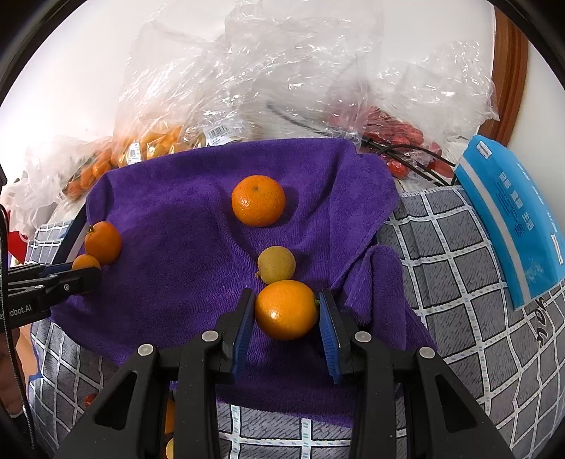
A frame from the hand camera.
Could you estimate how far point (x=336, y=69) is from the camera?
13.9 centimetres
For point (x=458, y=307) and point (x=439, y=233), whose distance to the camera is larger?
Point (x=439, y=233)
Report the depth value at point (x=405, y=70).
20.8 centimetres
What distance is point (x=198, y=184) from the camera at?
21.2 centimetres
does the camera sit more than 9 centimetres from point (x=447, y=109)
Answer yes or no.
Yes
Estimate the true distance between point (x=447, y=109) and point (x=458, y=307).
26.7 centimetres
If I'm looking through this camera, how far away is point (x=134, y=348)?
11.7 centimetres
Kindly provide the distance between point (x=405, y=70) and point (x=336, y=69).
17.9 centimetres
